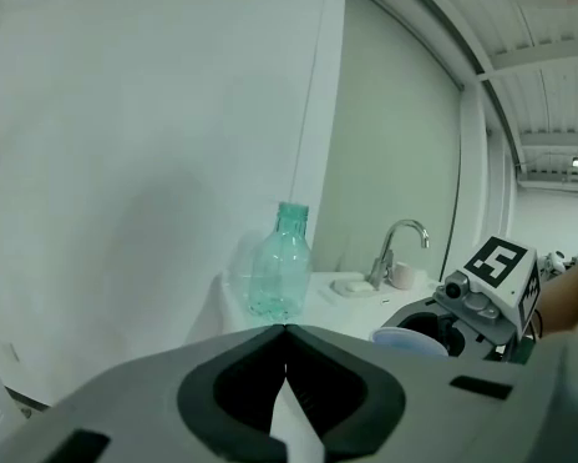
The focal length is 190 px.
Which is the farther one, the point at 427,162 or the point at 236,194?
the point at 427,162

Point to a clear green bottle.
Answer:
(284, 263)

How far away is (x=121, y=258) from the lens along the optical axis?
357mm

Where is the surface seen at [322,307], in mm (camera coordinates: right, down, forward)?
(86, 198, 466)

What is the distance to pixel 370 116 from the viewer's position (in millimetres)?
778

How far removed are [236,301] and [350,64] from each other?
1072 millimetres

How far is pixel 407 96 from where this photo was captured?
892 millimetres

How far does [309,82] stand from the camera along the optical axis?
18.67 inches

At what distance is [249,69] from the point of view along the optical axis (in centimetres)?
40.5

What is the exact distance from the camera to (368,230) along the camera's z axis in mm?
850

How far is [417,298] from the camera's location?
2.125 feet

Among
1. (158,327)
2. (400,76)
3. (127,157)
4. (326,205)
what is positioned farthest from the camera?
(400,76)

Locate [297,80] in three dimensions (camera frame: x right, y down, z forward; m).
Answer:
(0.026, -0.437, 0.459)

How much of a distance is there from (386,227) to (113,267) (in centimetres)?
108.9

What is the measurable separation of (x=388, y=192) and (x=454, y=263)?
112.4 cm

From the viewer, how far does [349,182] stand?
766 millimetres

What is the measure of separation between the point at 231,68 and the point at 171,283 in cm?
57.7

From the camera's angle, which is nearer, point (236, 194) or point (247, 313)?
point (247, 313)
